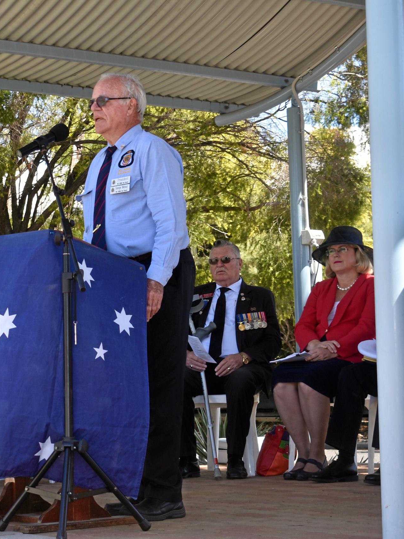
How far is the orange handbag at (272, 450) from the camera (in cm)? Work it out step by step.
Edges: (276, 425), (274, 475)
Real size parallel to the image plane ≈ 36.5 cm
Size in the image = √((276 - 274)² + (475 - 425)²) = 50 px
Focal length ≈ 870 px
Distance from the camera = focal length · real size / size in the image = 870 · 36.5 / 50 = 635.1 cm
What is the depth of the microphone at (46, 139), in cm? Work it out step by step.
Edges: (17, 151), (69, 129)
Real size parallel to the image plane ≈ 24.2 cm
Size in the image = √((69 - 17)² + (151 - 129)²) = 56 px
Distance from the camera = focal length · real size / size in the image = 870 · 24.2 / 56 = 376.0 cm
